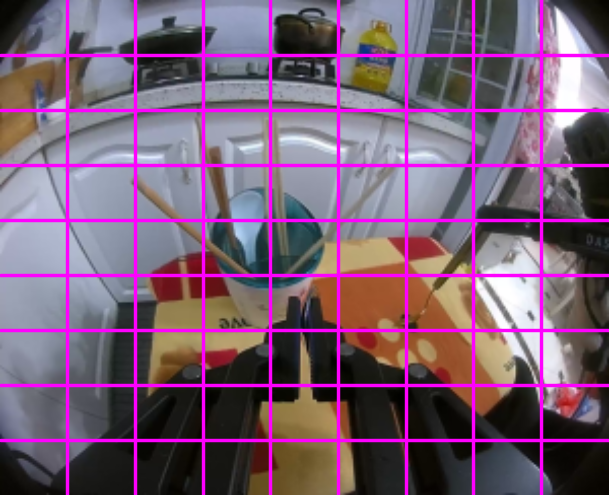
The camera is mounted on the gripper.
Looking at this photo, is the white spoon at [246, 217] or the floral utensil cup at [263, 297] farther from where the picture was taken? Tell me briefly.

The white spoon, by depth.

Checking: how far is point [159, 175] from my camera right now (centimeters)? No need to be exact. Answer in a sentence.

It's 46cm away.

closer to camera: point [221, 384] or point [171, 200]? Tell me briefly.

Should be point [221, 384].

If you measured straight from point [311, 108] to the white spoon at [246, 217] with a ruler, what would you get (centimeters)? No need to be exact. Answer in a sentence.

It comes to 34cm.

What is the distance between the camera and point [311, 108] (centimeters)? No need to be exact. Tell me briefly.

Depth: 46cm.

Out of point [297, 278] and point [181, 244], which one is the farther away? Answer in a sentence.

That's point [181, 244].

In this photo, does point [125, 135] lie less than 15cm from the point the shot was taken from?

No

